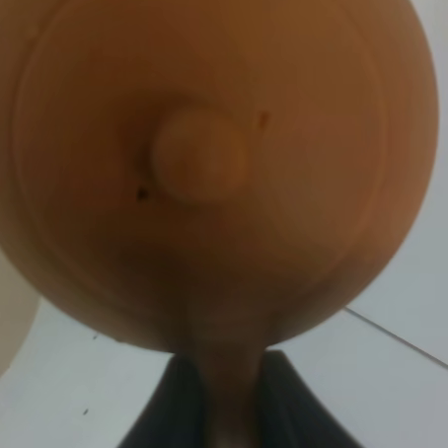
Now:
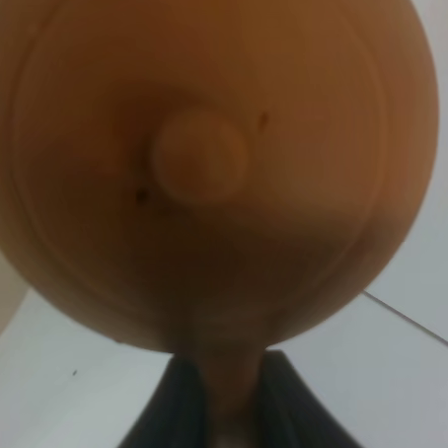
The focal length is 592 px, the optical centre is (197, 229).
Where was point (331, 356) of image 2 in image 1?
[348, 393]
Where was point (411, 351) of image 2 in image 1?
[429, 386]
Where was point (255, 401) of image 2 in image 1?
on the gripper
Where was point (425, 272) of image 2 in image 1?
[436, 304]
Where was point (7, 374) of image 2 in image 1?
[14, 411]
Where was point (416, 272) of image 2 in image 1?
[428, 304]
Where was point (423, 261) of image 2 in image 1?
[434, 293]
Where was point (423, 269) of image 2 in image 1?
[434, 301]
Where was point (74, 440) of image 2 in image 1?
out of view
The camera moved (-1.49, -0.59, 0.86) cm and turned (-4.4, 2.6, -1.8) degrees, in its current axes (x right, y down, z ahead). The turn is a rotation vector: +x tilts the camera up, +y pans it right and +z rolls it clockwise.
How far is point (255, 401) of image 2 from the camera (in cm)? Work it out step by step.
In image 1: it moves with the camera, so can't triangulate
Estimated depth ≈ 10.2 cm
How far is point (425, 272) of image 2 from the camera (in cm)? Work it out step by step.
In image 1: (436, 304)
Lens distortion: small
With the camera's turn undone = (436, 304) rotated by (4.4, -2.6, 1.8) degrees = (402, 264)
Shift in x = 402 - 425 = -23 px
Pixels from centre = 402 - 197 = 205 px
Depth = (focal length × move right - pixels from centre × move ahead) / shift = (592 × (-1.49) - 205 × 0.86) / (-23) = (-882.08 - 176.3) / (-23) = -1058.38 / (-23) = 46.0 cm
